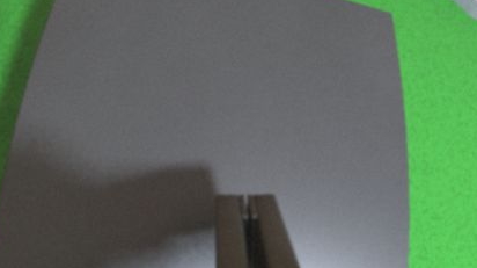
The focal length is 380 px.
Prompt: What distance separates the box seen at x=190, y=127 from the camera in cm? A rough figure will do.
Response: 16

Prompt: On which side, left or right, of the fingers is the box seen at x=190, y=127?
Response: left

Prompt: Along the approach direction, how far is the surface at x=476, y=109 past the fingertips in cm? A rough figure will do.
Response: 18

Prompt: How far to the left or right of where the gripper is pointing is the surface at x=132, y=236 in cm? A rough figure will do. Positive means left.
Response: +4

